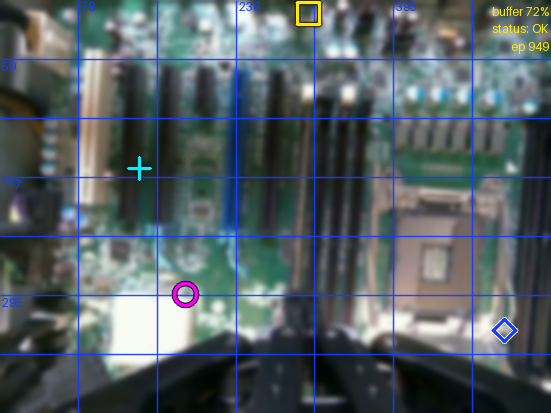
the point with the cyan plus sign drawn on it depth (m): 0.199
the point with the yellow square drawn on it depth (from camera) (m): 0.193
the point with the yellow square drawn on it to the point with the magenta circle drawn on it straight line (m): 0.178
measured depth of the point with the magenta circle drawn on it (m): 0.199
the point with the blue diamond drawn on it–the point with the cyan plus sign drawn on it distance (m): 0.227
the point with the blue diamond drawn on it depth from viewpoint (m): 0.187
